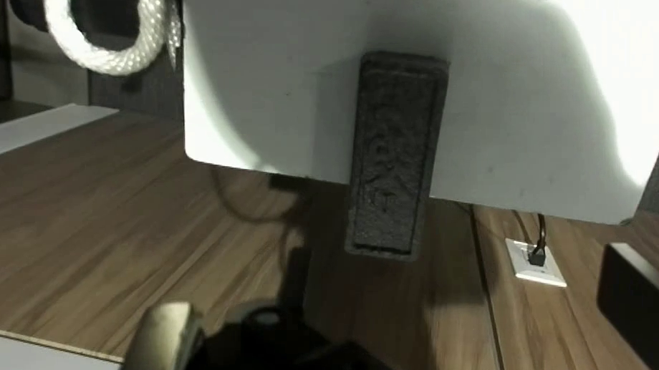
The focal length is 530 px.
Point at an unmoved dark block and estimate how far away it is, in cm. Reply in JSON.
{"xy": [396, 155], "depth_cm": 32.4}
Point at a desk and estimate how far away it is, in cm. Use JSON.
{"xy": [516, 131], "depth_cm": 32.4}
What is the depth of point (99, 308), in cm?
61.4
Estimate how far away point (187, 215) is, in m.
0.871
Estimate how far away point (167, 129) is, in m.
1.270
